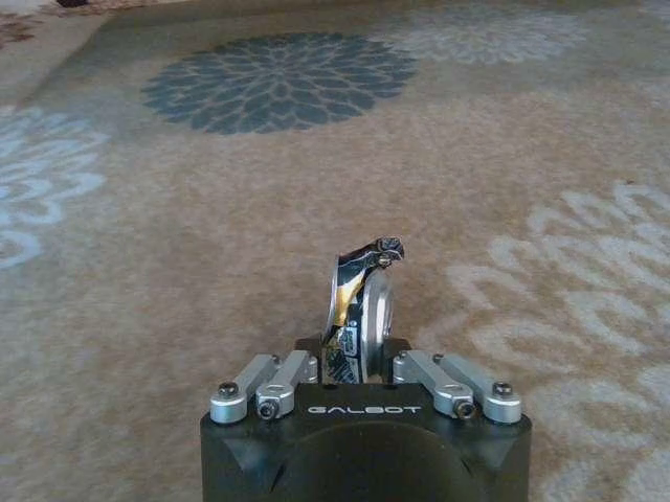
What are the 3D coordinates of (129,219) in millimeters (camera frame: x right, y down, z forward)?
(-173, -30, 351)

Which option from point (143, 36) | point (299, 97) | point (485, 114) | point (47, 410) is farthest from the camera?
point (143, 36)

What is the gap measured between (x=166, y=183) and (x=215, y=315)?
0.592ft

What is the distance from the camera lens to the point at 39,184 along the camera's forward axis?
0.40 m

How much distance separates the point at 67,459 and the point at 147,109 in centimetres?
43.6

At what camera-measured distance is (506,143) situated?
40.2cm

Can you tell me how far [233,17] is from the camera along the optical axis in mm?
822

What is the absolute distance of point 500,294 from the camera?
0.872ft

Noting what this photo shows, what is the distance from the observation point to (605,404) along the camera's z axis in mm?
209

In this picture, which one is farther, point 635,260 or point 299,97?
point 299,97

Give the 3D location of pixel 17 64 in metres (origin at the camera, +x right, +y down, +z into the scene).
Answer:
(-0.526, -0.320, 0.681)

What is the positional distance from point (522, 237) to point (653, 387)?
0.409ft

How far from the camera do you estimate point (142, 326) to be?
0.867ft

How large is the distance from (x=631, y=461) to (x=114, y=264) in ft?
1.11

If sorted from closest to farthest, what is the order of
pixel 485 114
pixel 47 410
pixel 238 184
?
pixel 47 410 → pixel 238 184 → pixel 485 114

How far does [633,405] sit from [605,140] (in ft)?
0.94

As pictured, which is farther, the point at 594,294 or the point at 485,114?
the point at 485,114

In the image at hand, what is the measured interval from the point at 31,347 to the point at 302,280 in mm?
177

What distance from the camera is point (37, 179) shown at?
0.41 meters

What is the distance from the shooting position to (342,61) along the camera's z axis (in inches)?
23.52

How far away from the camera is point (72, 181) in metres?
0.40

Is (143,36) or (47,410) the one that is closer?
(47,410)

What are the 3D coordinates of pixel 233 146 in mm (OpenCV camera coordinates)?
(-102, -113, 431)
